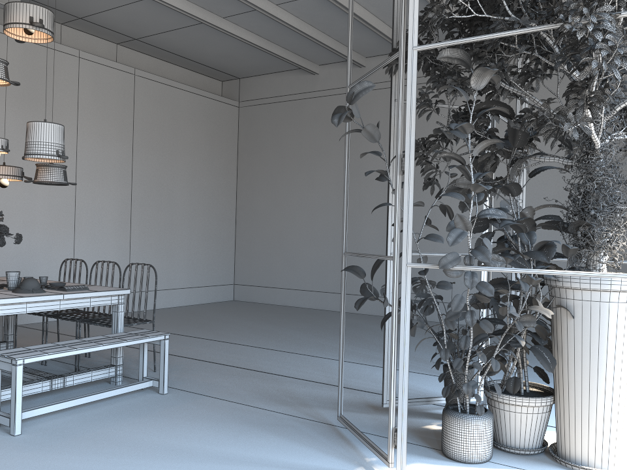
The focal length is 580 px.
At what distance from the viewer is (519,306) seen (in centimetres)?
353

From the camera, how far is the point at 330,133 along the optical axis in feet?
33.3

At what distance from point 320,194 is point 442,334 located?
657 cm

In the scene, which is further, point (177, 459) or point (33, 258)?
point (33, 258)

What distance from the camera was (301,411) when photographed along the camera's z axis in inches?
165

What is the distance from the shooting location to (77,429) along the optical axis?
366 centimetres

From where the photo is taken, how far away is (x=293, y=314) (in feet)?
30.9

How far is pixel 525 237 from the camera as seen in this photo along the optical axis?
3.19 metres

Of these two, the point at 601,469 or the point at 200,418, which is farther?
the point at 200,418

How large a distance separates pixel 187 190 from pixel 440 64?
7.08 m

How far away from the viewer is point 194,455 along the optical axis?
3.28 metres

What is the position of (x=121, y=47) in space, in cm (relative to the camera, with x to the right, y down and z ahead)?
(-314, -307, 950)

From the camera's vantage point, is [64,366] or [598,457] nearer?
[598,457]

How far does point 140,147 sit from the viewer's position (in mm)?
9291

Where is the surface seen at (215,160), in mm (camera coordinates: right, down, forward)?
(-1818, -1382, 10760)

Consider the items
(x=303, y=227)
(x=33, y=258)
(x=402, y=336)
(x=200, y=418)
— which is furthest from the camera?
(x=303, y=227)

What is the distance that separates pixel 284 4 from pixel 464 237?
595 centimetres

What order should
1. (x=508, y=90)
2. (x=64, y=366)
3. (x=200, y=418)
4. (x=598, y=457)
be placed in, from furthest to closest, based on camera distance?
(x=64, y=366) > (x=200, y=418) > (x=508, y=90) > (x=598, y=457)

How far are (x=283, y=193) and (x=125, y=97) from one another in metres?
3.19

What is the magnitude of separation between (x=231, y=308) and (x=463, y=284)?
3.92 m

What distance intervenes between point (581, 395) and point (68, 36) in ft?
27.8

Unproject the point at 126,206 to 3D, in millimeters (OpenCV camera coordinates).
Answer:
(-2935, -450, 9074)

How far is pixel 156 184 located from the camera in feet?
31.4
